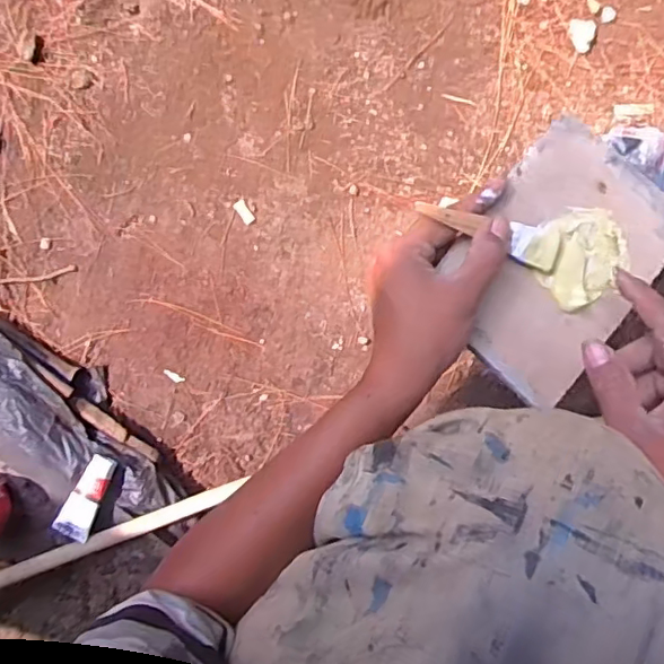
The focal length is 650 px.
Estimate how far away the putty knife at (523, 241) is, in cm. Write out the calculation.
Edges: (414, 208), (560, 244)
True span across the view: about 10.3 cm
Span in pixels = sqrt((560 - 414)^2 + (244 - 208)^2) = 150 px
Distance = focal length * true span / span in pixels = 650 * 10.3 / 150 = 44.6 cm
